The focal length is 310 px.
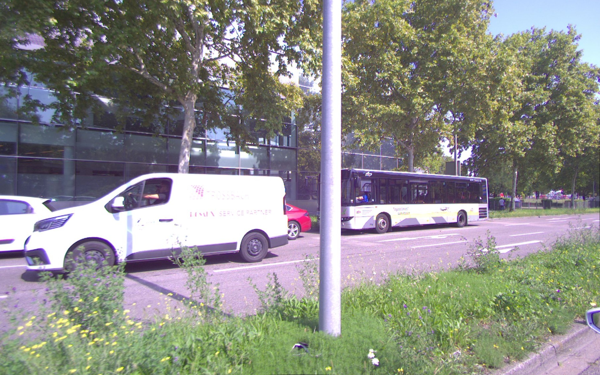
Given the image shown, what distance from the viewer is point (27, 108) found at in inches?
476

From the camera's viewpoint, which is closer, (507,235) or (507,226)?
(507,235)

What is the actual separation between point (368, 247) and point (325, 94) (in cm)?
696

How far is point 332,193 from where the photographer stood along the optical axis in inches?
97.4

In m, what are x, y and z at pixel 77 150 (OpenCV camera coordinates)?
(-13.89, -2.32, 19.02)

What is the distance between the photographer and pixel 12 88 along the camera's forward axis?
35.4ft

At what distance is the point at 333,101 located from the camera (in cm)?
249

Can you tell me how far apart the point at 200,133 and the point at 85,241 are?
79.3 feet

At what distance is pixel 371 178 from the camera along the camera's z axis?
13.4 metres

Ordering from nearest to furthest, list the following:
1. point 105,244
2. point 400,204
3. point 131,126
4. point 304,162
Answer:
point 105,244 → point 400,204 → point 131,126 → point 304,162

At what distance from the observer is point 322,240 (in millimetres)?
10622

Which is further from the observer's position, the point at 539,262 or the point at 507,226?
the point at 507,226

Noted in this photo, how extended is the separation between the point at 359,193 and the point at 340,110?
11.1 m

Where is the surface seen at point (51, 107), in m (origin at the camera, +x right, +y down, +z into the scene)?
(-10.99, -3.46, 13.50)

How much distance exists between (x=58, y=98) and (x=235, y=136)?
841 cm

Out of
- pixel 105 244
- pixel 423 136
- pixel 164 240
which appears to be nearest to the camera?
pixel 105 244

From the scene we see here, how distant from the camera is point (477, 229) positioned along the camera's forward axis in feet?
47.0

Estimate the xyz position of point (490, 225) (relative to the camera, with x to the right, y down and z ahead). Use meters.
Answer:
(10.26, 1.85, 16.74)

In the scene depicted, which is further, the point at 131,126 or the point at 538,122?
the point at 538,122

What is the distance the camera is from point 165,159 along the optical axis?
21.4m

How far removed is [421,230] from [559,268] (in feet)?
28.1

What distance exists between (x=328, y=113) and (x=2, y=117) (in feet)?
73.9

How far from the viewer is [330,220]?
2450 millimetres
